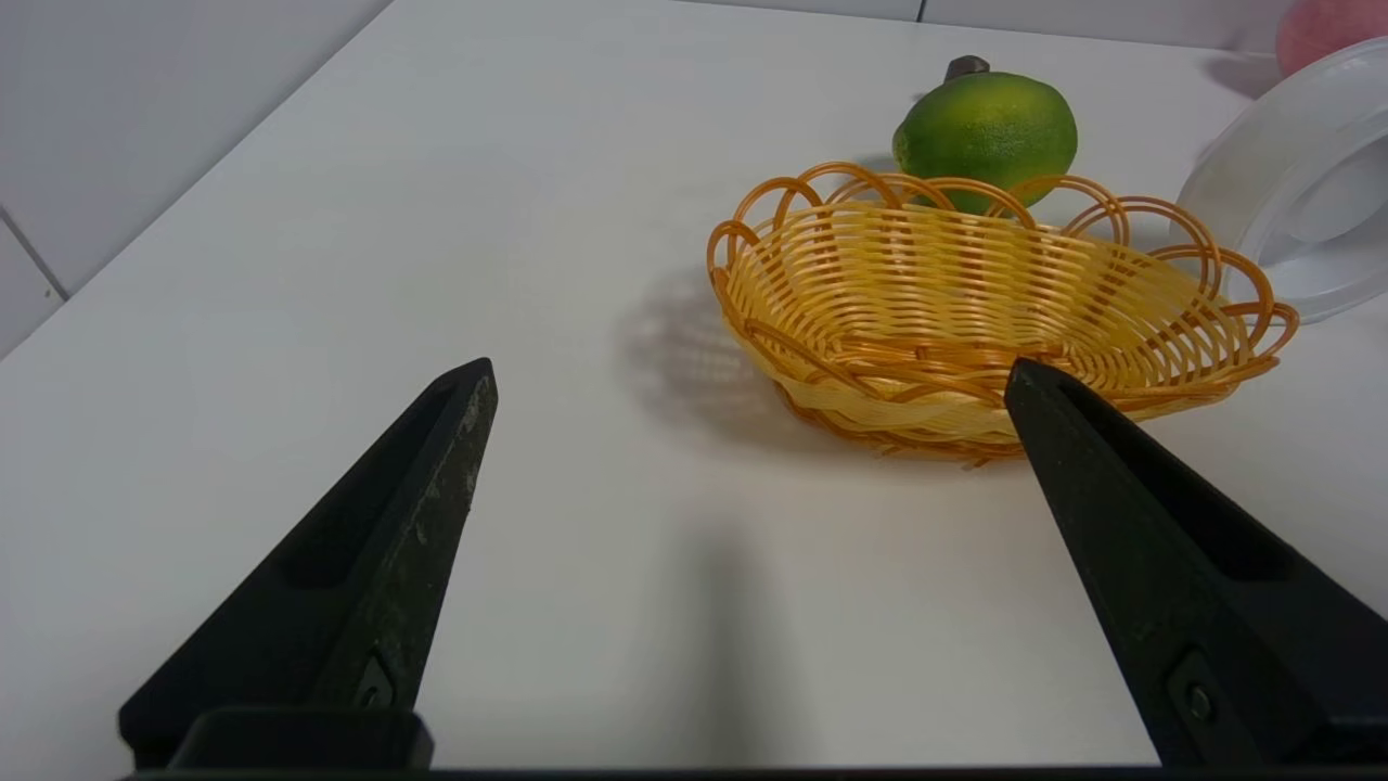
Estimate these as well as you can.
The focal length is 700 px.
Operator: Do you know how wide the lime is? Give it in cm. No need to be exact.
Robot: 5 centimetres.
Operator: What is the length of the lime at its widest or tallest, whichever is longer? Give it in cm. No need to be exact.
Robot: 8 centimetres.
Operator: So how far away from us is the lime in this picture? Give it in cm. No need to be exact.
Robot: 30 centimetres.
